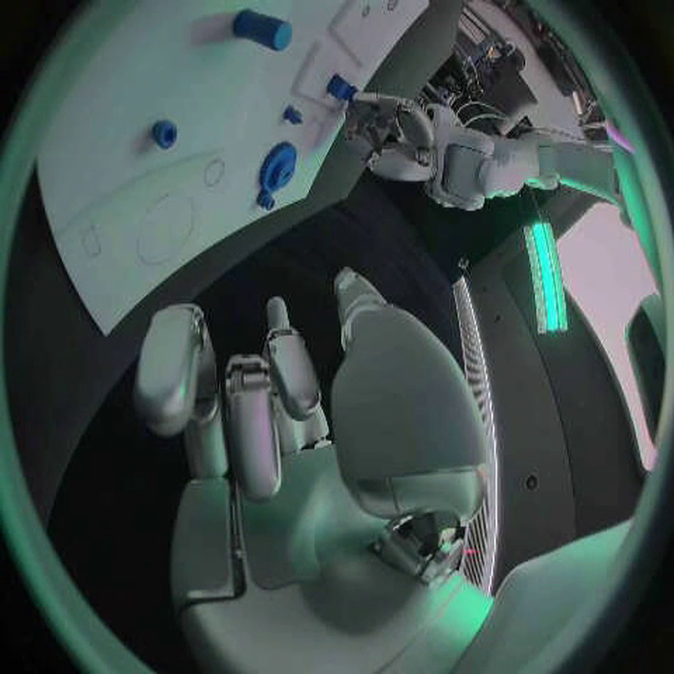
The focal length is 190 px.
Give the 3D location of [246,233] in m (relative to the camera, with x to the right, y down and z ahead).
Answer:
(-0.146, -0.143, 0.288)

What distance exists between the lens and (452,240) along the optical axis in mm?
2196

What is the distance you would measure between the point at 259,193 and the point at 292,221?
0.215 m

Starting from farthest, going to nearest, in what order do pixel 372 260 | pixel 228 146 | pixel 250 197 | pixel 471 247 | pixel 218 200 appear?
pixel 471 247, pixel 372 260, pixel 250 197, pixel 218 200, pixel 228 146

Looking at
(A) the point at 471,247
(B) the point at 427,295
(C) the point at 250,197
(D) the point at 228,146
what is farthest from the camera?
(A) the point at 471,247

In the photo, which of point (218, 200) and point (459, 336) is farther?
point (459, 336)

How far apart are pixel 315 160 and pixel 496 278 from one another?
8.990ft

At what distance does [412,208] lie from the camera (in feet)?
7.055

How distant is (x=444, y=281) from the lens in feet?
7.679

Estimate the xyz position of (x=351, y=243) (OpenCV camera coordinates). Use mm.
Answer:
(133, -502, 1203)

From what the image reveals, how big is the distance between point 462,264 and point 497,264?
527 millimetres

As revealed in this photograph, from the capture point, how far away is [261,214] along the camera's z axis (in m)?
0.268

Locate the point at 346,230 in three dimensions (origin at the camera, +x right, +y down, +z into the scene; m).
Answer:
(0.097, -0.581, 1.211)

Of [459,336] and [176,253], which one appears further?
[459,336]

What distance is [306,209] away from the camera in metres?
0.457

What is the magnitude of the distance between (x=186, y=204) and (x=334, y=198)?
22.38 inches

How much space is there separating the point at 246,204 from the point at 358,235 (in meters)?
1.211

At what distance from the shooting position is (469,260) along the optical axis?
7.350 ft

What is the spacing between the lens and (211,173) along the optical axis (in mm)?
131

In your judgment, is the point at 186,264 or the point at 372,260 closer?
the point at 186,264

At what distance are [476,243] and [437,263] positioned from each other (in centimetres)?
68.7

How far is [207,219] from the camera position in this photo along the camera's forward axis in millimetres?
168

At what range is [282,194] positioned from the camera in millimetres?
282
